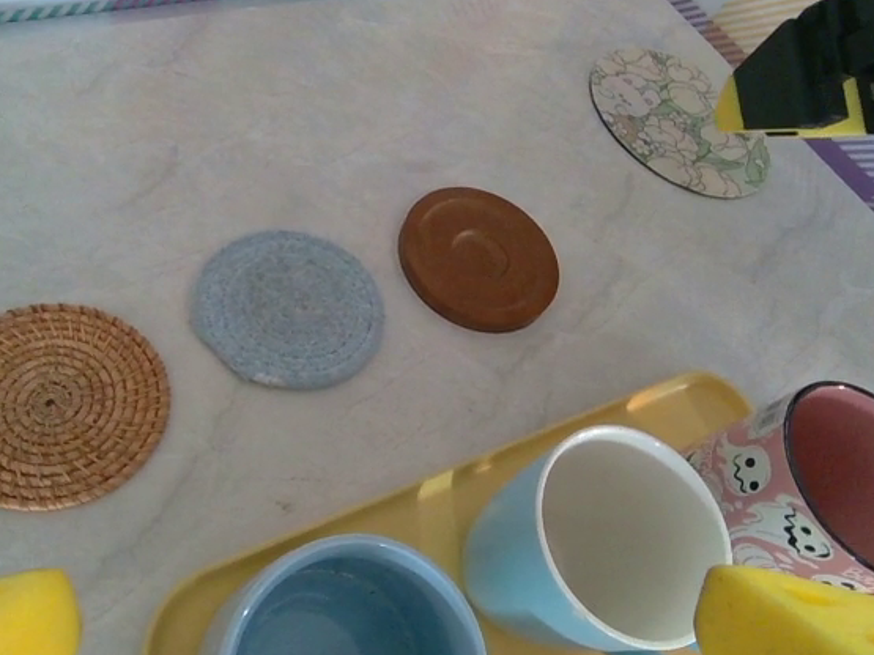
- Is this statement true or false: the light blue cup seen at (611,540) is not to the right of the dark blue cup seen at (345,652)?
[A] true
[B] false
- B
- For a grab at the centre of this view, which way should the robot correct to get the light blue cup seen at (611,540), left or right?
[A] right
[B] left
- A
